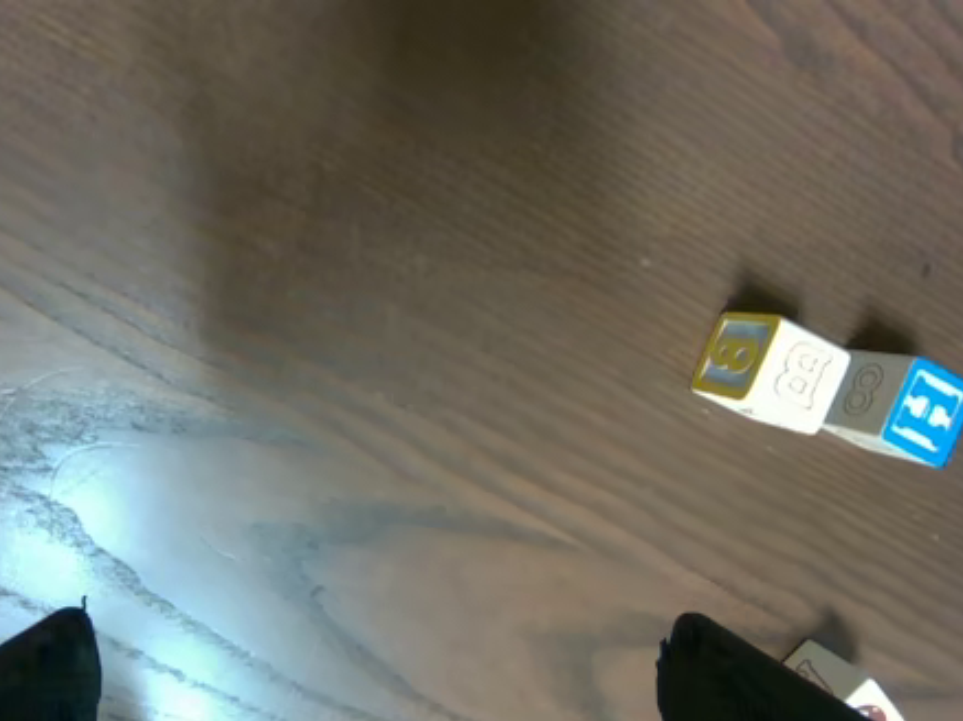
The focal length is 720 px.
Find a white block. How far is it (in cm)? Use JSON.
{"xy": [768, 372], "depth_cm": 22.3}
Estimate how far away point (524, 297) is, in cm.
23.2
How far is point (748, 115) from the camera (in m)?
0.239
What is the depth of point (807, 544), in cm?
27.2
